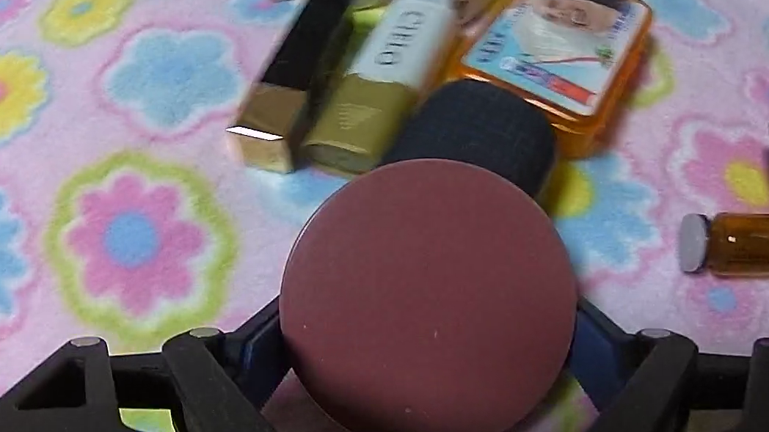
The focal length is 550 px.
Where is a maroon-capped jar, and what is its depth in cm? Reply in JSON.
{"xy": [430, 302], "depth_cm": 12.1}
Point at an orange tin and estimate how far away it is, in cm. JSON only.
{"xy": [555, 53], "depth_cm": 19.3}
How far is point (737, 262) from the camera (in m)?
0.160
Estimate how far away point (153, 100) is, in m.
0.198
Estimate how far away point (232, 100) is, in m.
0.203
